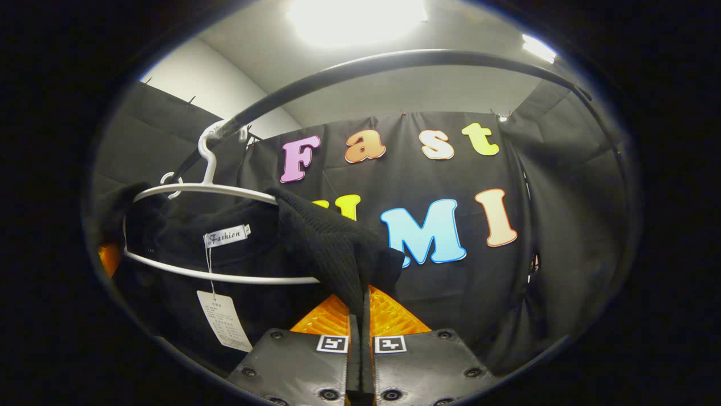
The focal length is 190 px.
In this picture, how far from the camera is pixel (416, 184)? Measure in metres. That's 0.824 m.
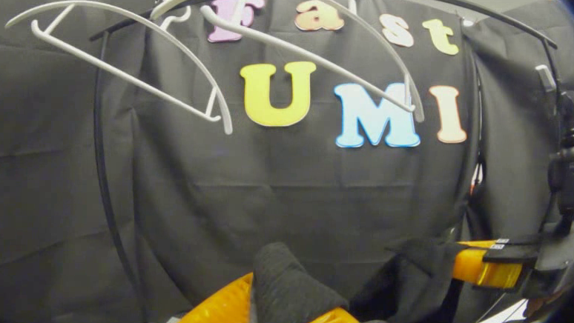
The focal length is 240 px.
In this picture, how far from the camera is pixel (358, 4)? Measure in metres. That's 0.829 m.
